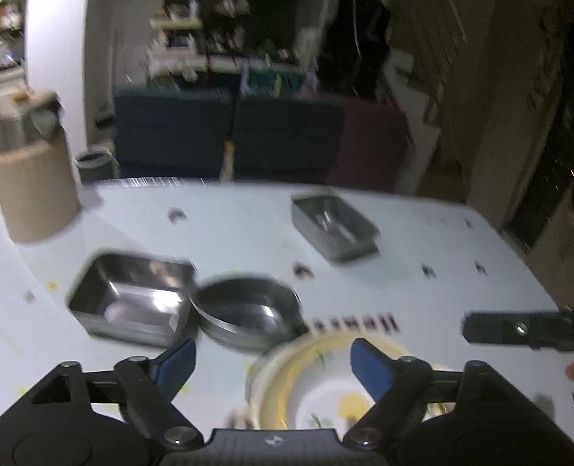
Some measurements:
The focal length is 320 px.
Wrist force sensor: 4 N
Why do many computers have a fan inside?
The fan moves air over the hot parts to keep them from overheating.
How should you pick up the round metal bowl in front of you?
Grip it gently by the rim and keep it level so that nothing inside spills.
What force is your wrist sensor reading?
It reads 4 N.
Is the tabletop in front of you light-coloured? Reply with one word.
Yes
Is pixel [383, 94] set back farther from the camera than pixel [435, 233]? Return a boolean.
True
Please report the distance between the lens and the table at [464, 258].
~54.9 cm.
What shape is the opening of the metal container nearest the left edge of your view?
Its opening is roughly rectangular with rounded corners.
